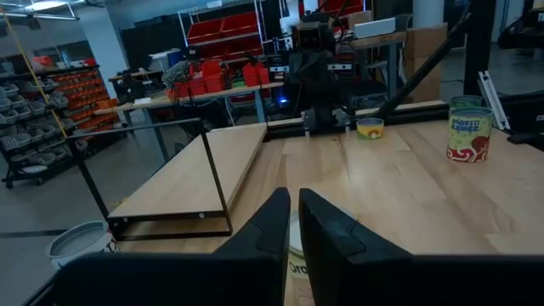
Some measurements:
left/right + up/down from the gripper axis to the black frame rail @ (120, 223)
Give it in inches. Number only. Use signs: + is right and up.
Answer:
[-10.1, -7.8]
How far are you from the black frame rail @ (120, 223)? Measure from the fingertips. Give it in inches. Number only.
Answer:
16.8
